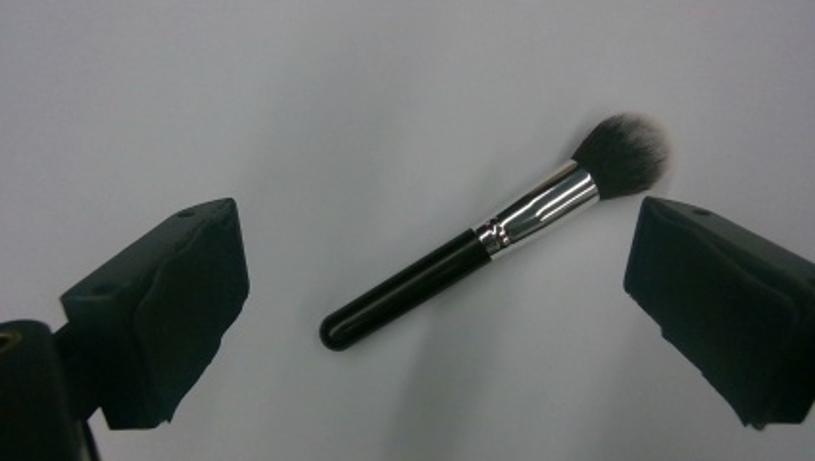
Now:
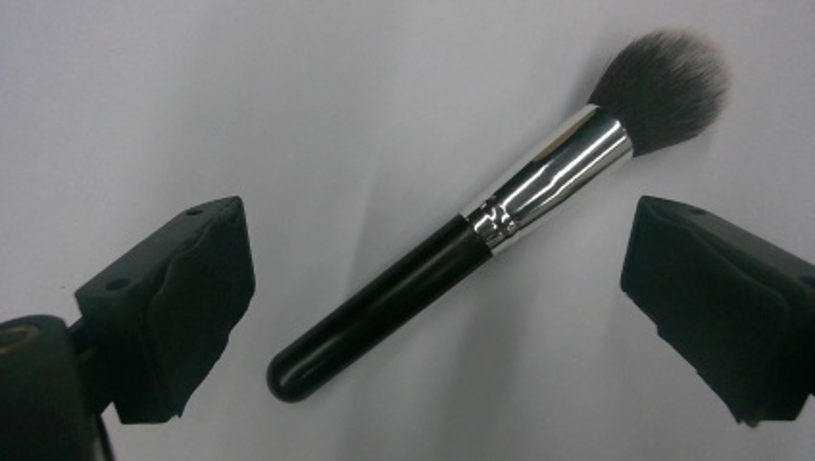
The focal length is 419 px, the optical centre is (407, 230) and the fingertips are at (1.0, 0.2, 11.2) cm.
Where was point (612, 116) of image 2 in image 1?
[585, 169]
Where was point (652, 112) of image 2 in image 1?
[612, 169]
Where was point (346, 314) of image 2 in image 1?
[382, 289]
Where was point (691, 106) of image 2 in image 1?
[639, 167]
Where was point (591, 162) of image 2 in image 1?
[567, 200]
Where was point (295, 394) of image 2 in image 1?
[339, 343]
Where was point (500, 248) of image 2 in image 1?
[499, 255]
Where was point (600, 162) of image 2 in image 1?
[574, 201]
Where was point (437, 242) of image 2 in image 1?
[450, 247]
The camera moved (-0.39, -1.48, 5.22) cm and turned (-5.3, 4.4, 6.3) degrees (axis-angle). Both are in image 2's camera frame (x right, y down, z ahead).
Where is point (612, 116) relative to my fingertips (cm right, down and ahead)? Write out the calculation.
In image 1: (585, 169)
Lens distortion: small
Without the rotation = (585, 169) rotated by (5.3, -4.4, -6.3) degrees = (542, 114)
Parallax in x = 542 − 612 = -70 px
Pixels from centre = 542 − 407 = 135 px
Depth = (focal length × move right − pixels from centre × move ahead) / parallax = (419 × (-0.39) − 135 × 5.22) / (-70) = (-163.41 − 704.7) / (-70) = -868.11 / (-70) = 12.4 cm
Right of the camera = (x − centre x) × depth / focal length = (612 − 407) × 12.4 / 419 = 6.1 cm
Down from the camera = (y − centre y) × depth / focal length = (116 − 230) × 12.4 / 419 = -3.4 cm
Offset = (right, down, depth) − fingertips = (6.1, -3.4, 12.4) − (1.0, 0.2, 11.2) = (5.1, -3.6, 1.2) cm
If I closed now, would that point be between the fingertips? no
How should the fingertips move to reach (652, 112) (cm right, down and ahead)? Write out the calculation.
In image 1: (612, 169)
Lens distortion: small
Without the rotation = (612, 169) rotated by (5.3, -4.4, -6.3) degrees = (567, 111)
Parallax in x = 567 − 652 = -85 px
Pixels from centre = 567 − 407 = 160 px
Depth = (focal length × move right − pixels from centre × move ahead) / parallax = (419 × (-0.39) − 160 × 5.22) / (-85) = (-163.41 − 835.2) / (-85) = -998.61 / (-85) = 11.7 cm
Right of the camera = (x − centre x) × depth / focal length = (652 − 407) × 11.7 / 419 = 6.8 cm
Down from the camera = (y − centre y) × depth / focal length = (112 − 230) × 11.7 / 419 = -3.3 cm
Offset = (right, down, depth) − fingertips = (6.8, -3.3, 11.7) − (1.0, 0.2, 11.2) = (5.8, -3.5, 0.5) cm
If I closed now, would that point be between the fingertips? no
